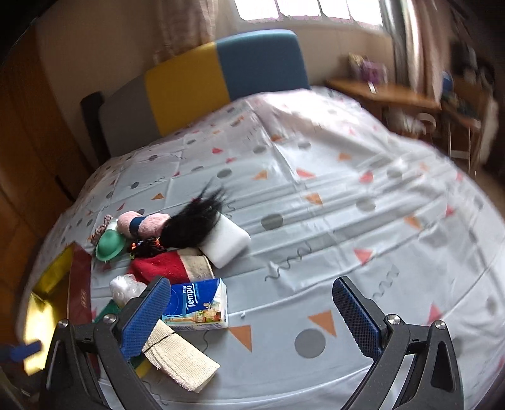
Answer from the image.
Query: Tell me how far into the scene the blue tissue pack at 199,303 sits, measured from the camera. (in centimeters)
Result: Approximately 18 cm
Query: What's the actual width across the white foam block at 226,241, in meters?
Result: Approximately 0.05 m
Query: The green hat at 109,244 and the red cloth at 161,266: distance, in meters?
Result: Approximately 0.15 m
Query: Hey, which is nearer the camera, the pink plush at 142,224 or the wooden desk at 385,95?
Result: The pink plush
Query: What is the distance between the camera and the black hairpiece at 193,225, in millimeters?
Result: Approximately 250 mm
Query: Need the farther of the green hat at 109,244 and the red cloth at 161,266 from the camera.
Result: The green hat
